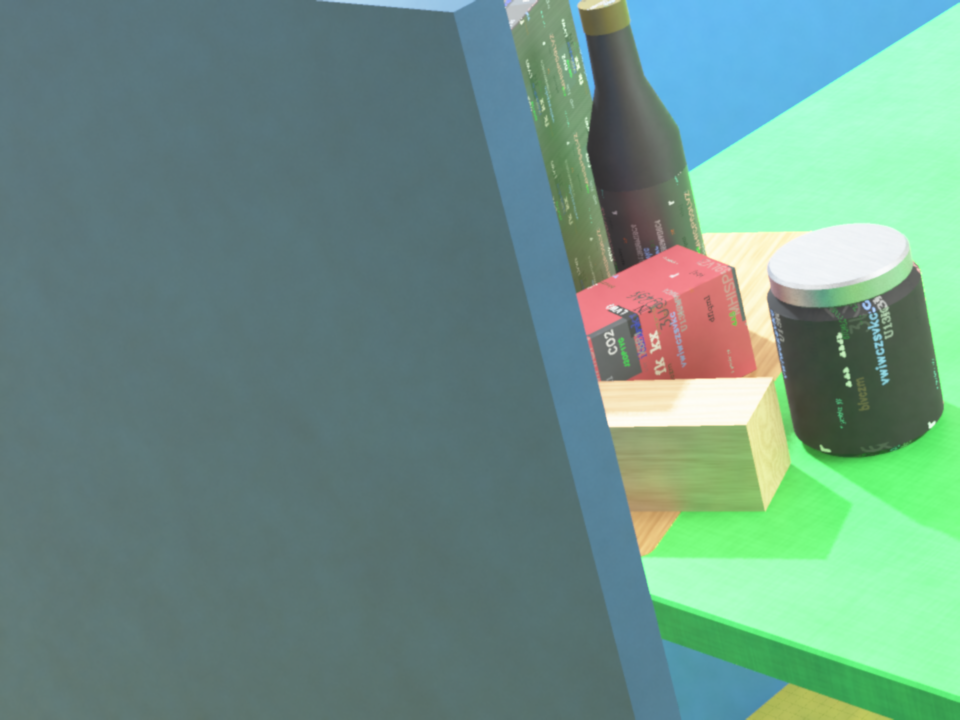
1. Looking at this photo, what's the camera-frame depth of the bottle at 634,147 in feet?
4.7
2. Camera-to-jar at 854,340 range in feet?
4.2
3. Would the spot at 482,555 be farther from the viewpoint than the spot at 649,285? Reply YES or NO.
NO
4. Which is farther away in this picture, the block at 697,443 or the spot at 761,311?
spot at 761,311
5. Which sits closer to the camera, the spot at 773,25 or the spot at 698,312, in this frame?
spot at 698,312
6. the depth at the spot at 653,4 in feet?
7.1
